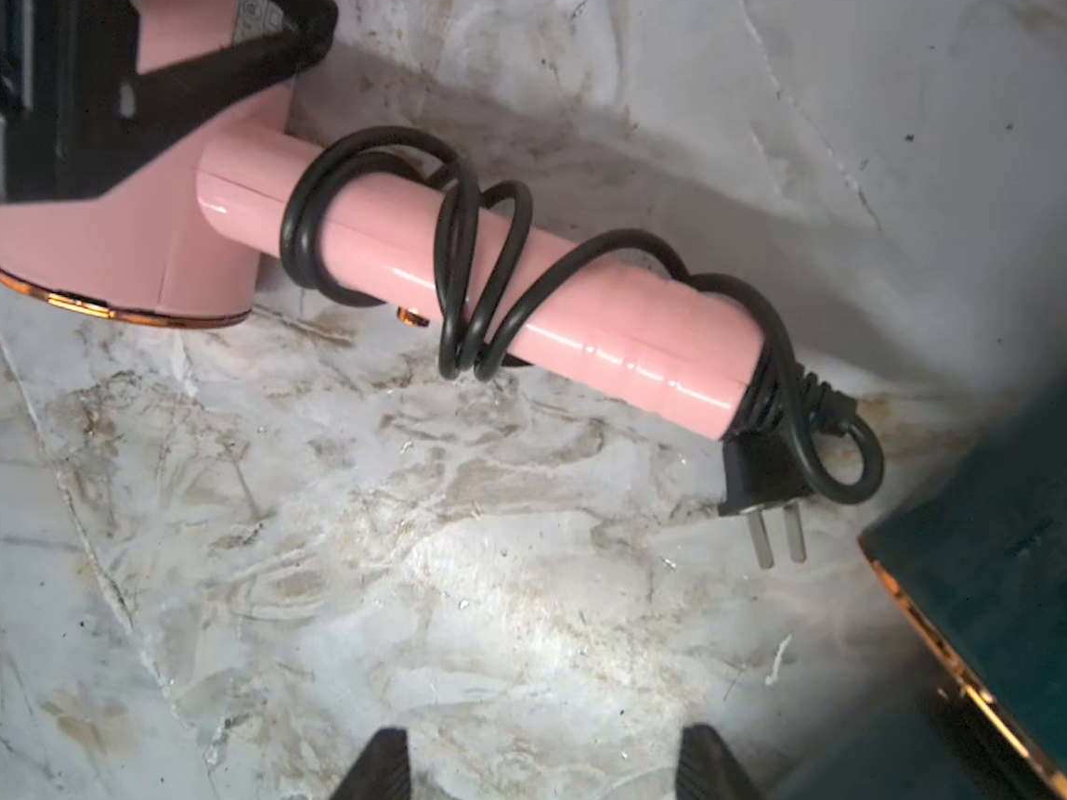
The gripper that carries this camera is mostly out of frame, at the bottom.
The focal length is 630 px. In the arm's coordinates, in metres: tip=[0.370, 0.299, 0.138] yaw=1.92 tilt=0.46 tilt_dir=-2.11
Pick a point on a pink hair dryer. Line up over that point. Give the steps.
Pink hair dryer: pixel (382, 233)
Spot straight below the gripper: (657, 529)
Gap right in the picture ≈ -0.066 m
Gap up in the picture ≈ 0.085 m
Picture right, in the arm's axes = (cos(yaw), sin(yaw)) = (cos(1.92), sin(1.92)) = (-0.342, 0.940)
Picture up, in the arm's axes = (-sin(yaw), cos(yaw)) = (-0.940, -0.342)
Move = gap right × picture right + gap up × picture up = -0.066 × (-0.342, 0.940) + 0.085 × (-0.940, -0.342) = (-0.057, -0.091) m
Goal = tip + move = (0.370, 0.299) + (-0.057, -0.091) = (0.313, 0.208) m
Length of the move = √((-0.057)² + (-0.091)²) = 0.107 m
Lined up before the move (within 0.02 m)? 0.107 ≥ 0.02, so no
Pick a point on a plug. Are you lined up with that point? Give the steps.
Plug: pixel (765, 481)
Spot straight below the gripper: (657, 529)
Gap right in the picture ≈ 0.032 m
Gap up in the picture ≈ 0.024 m
Picture right, in the arm's axes = (cos(yaw), sin(yaw)) = (cos(1.92), sin(1.92)) = (-0.342, 0.940)
Picture up, in the arm's axes = (-sin(yaw), cos(yaw)) = (-0.940, -0.342)
Move = gap right × picture right + gap up × picture up = 0.032 × (-0.342, 0.940) + 0.024 × (-0.940, -0.342) = (-0.034, 0.022) m
Goal = tip + move = (0.370, 0.299) + (-0.034, 0.022) = (0.336, 0.321) m
Length of the move = √((-0.034)² + 0.022²) = 0.040 m
Lined up (within 0.02 m)? 0.040 ≥ 0.02, so no
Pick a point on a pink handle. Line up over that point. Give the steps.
Pink handle: pixel (629, 333)
Spot straight below the gripper: (657, 529)
Gap right in the picture ≈ -0.002 m
Gap up in the picture ≈ 0.061 m
Picture right, in the arm's axes = (cos(yaw), sin(yaw)) = (cos(1.92), sin(1.92)) = (-0.342, 0.940)
Picture up, in the arm's axes = (-sin(yaw), cos(yaw)) = (-0.940, -0.342)
Move = gap right × picture right + gap up × picture up = -0.002 × (-0.342, 0.940) + 0.061 × (-0.940, -0.342) = (-0.057, -0.023) m
Goal = tip + move = (0.370, 0.299) + (-0.057, -0.023) = (0.313, 0.276) m
Length of the move = √((-0.057)² + (-0.023)²) = 0.061 m
Lined up before the move (within 0.02 m)? 0.061 ≥ 0.02, so no
